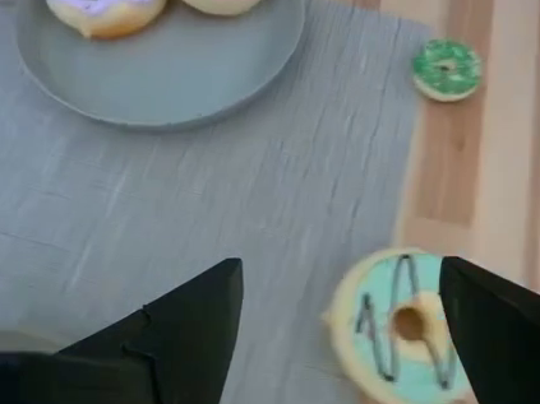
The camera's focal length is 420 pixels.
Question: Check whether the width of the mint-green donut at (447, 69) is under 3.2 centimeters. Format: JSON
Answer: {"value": false}

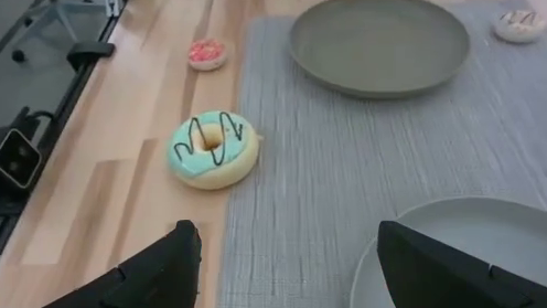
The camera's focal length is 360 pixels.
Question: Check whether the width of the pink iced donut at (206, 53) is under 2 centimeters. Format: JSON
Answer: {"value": false}

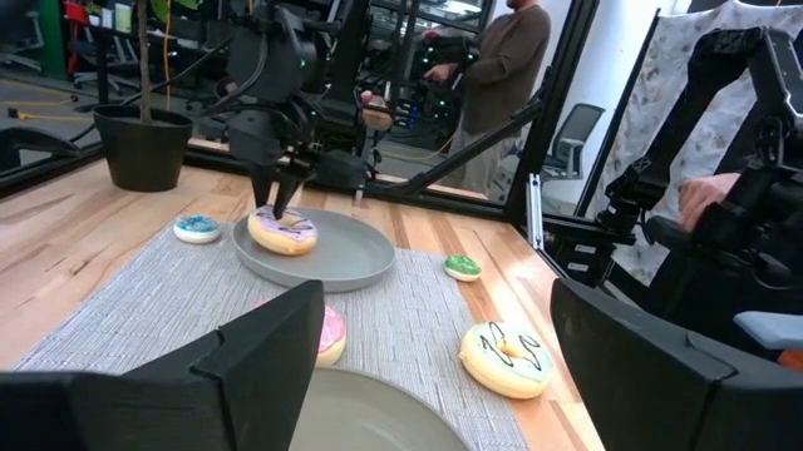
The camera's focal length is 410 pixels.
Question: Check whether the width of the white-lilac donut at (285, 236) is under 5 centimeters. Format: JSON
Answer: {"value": false}

